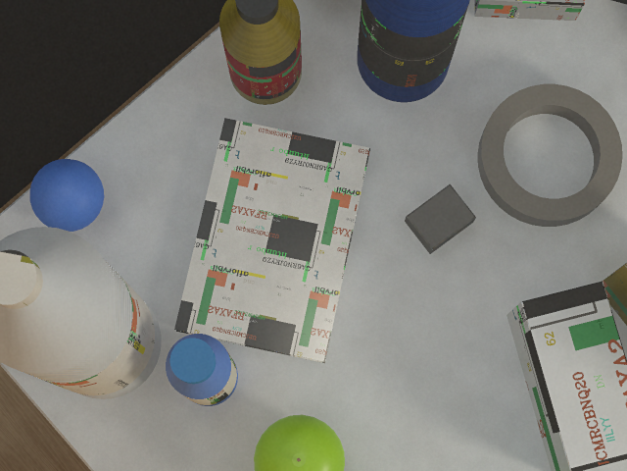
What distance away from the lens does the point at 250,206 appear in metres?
0.99

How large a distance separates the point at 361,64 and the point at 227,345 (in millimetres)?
247

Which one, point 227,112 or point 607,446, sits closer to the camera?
point 607,446

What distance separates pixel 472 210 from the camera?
1.00 meters

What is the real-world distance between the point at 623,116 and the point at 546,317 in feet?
0.67

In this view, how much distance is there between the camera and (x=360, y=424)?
96.5 cm

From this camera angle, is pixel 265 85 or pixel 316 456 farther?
pixel 265 85

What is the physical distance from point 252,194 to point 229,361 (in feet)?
0.52

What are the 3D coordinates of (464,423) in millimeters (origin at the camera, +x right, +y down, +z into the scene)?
(117, 145, 965)

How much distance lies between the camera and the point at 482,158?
98.2cm

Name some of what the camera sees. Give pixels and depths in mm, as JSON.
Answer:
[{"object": "book", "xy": [273, 240], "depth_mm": 981}, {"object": "bottle", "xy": [72, 316], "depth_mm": 720}]

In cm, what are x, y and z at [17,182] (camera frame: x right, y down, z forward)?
(-42.8, -7.7, 181.0)

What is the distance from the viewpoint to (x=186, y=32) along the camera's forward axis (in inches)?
72.31

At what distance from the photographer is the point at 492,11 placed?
40.01 inches

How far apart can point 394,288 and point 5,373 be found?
3.175 ft

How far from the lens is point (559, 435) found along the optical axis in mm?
891

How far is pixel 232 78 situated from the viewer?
3.267 feet
